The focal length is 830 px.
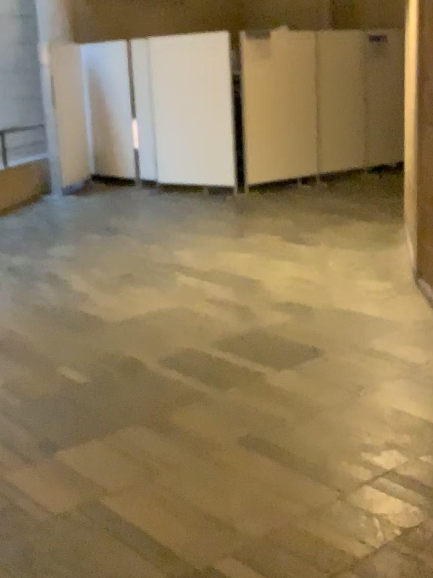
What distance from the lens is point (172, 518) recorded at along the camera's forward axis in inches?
111

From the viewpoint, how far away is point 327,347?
435cm

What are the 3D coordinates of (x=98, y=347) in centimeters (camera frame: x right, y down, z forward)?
(-64, 31, 451)

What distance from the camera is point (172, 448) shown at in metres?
3.33

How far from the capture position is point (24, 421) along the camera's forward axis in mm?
3641

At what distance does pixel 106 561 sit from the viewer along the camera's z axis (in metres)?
2.60

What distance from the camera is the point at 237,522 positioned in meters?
2.78

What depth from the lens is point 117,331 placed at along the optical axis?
4.74 metres

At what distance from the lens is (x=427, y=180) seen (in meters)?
4.81

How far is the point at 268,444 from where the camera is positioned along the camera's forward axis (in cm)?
332
